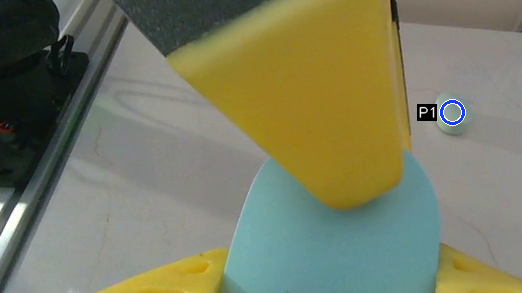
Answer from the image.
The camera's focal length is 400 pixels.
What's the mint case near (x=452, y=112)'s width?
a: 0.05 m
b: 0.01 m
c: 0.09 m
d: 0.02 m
a

